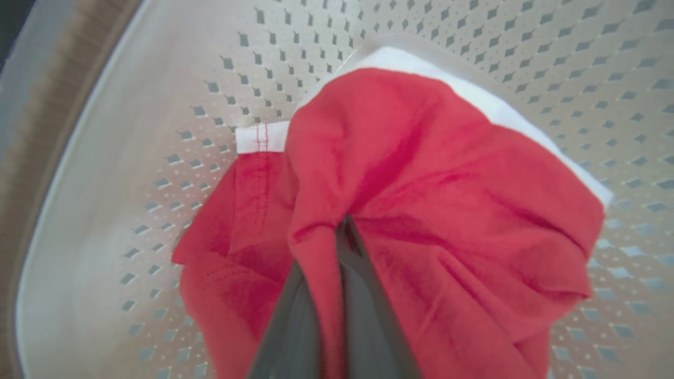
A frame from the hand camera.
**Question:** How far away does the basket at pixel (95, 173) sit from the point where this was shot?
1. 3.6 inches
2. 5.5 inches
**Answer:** 1

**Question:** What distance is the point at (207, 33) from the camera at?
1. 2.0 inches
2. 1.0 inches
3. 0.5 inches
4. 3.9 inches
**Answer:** 4

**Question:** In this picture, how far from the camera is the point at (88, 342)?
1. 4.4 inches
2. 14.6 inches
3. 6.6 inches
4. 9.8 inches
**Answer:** 1

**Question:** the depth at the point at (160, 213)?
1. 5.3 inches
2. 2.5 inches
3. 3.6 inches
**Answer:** 1

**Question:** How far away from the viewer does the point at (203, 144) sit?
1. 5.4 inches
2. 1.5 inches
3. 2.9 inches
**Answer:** 1

